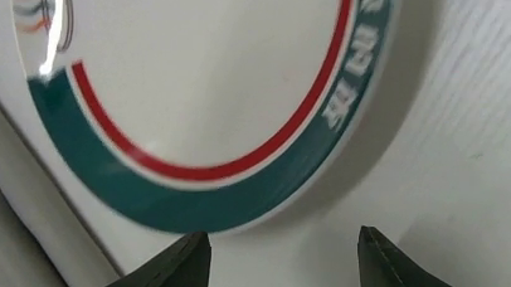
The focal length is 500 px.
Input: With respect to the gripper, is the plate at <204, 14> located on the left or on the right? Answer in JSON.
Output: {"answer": "left"}
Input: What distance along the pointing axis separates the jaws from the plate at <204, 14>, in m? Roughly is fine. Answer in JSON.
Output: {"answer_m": 0.10}
